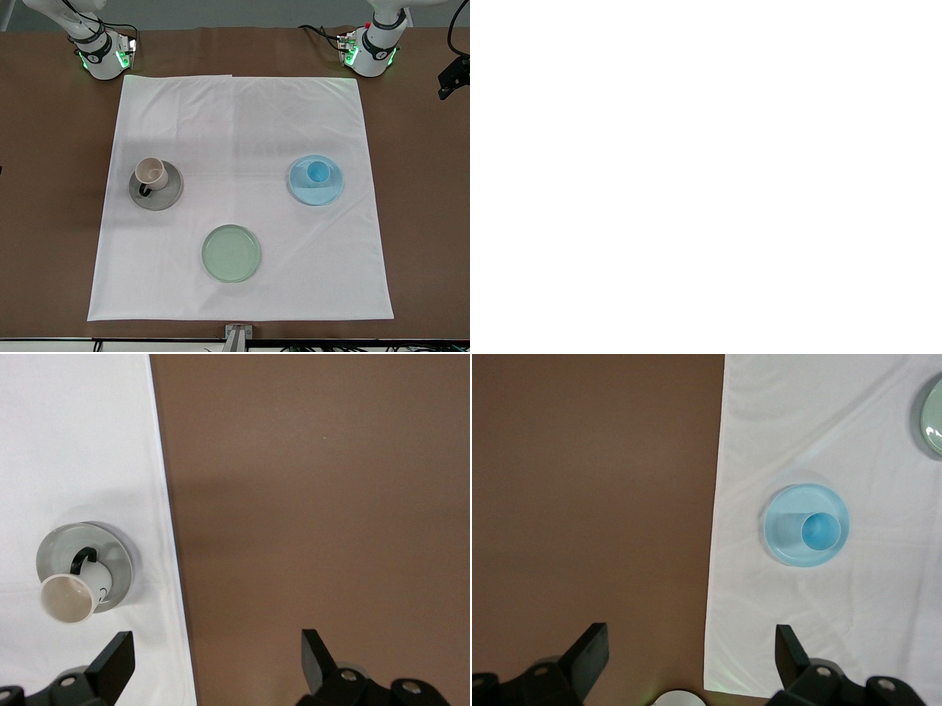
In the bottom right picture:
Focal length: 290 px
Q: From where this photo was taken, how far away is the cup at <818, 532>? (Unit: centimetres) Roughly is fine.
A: About 61 cm.
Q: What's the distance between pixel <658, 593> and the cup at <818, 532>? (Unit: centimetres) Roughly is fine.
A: About 39 cm.
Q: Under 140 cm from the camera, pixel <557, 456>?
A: Yes.
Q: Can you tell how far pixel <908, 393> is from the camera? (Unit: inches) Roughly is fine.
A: About 23 in.
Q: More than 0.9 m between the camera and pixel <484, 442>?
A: No.
